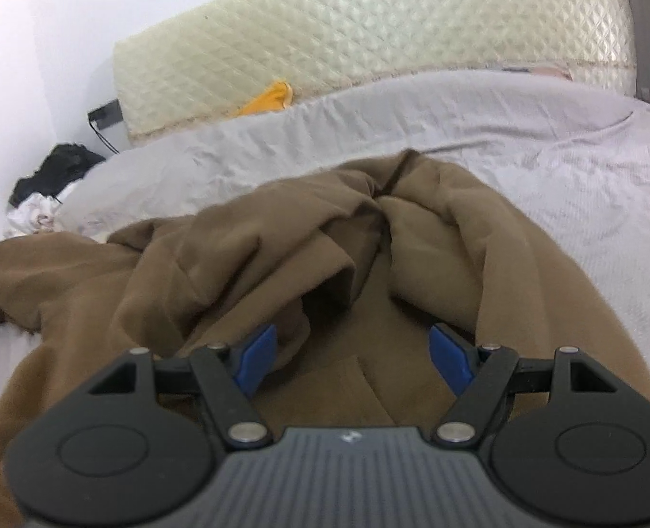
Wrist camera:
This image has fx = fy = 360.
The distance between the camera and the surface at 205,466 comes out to 0.049 m.
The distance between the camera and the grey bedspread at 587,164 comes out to 0.528 m.
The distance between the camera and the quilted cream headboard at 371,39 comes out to 0.907 m.
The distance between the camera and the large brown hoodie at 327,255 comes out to 0.269 m.
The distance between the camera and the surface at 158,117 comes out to 1.047 m.
